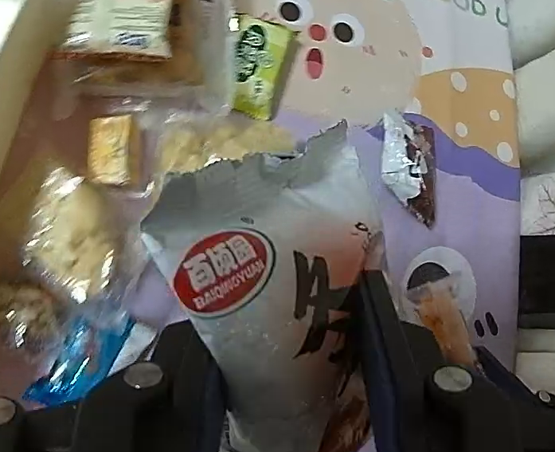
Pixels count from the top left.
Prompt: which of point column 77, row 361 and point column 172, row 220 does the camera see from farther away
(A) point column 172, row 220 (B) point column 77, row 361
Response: B

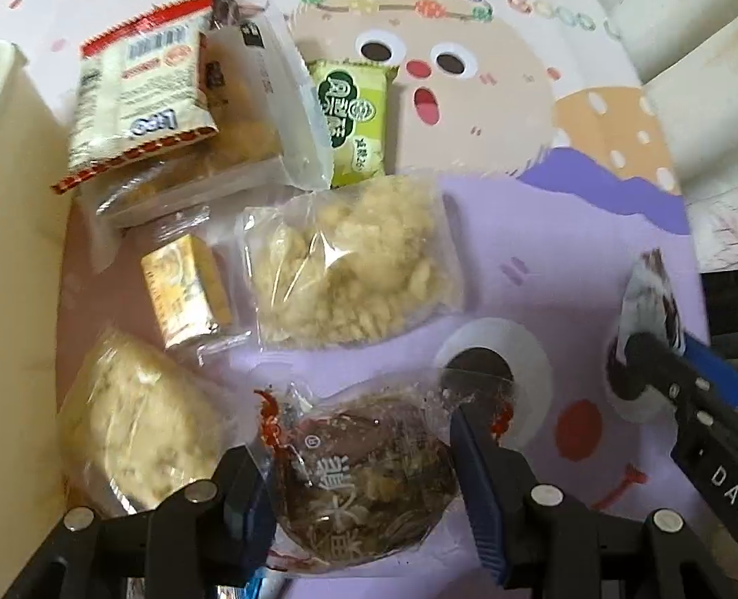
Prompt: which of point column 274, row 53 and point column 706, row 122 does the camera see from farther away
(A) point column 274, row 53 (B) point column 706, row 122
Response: B

